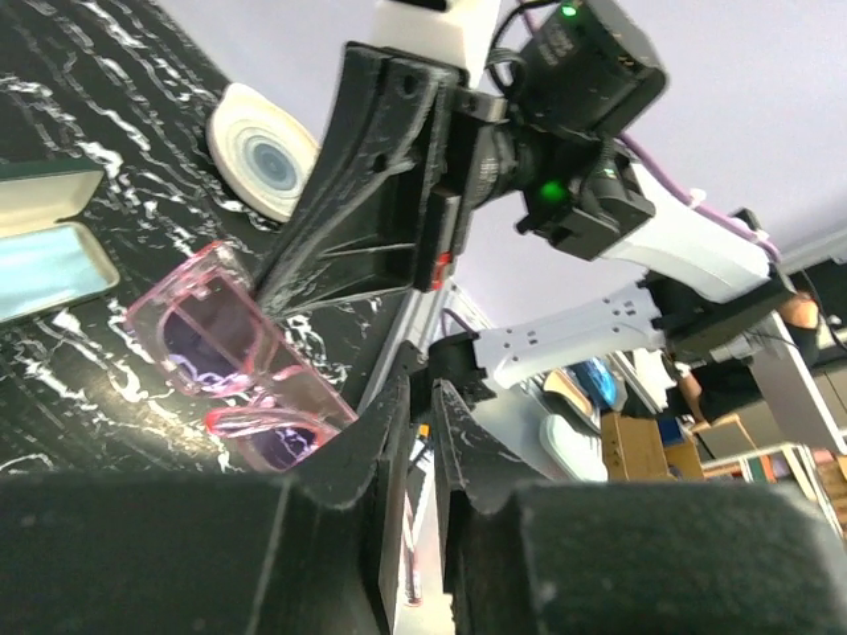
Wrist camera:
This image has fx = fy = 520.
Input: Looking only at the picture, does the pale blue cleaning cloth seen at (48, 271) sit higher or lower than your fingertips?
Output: Higher.
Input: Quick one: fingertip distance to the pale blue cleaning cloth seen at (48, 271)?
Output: 41.3 centimetres.
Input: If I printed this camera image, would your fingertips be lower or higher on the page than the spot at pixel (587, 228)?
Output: Lower.
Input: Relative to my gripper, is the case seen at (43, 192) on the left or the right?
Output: Left.
